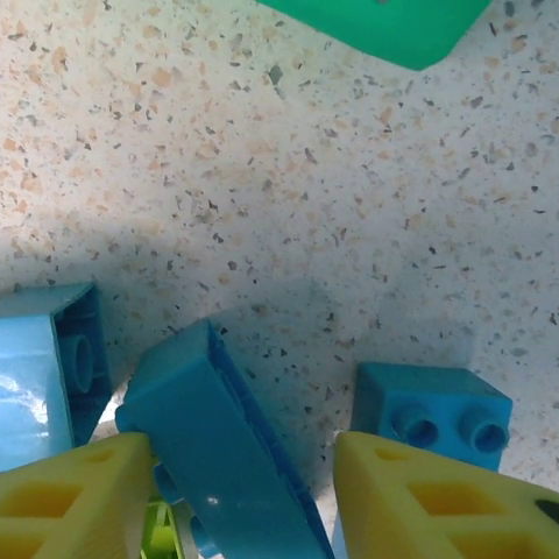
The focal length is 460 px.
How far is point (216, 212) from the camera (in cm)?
11.5
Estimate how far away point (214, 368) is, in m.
0.090
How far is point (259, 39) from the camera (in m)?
0.108
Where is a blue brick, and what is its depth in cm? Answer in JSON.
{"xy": [226, 465], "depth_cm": 9.2}
